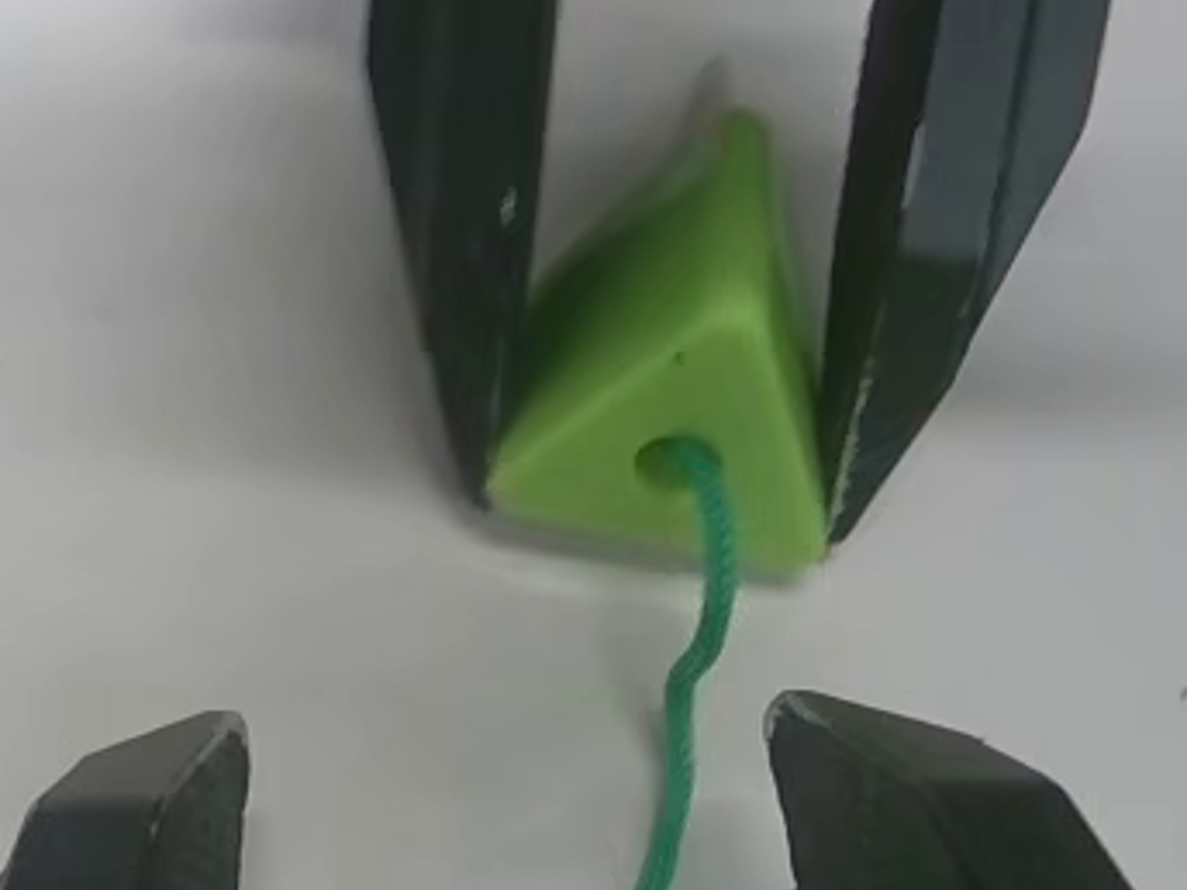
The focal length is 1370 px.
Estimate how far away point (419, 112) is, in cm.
11.1
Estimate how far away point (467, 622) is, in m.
0.13
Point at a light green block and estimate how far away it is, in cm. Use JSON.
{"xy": [660, 325], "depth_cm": 11.1}
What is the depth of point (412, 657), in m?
0.12
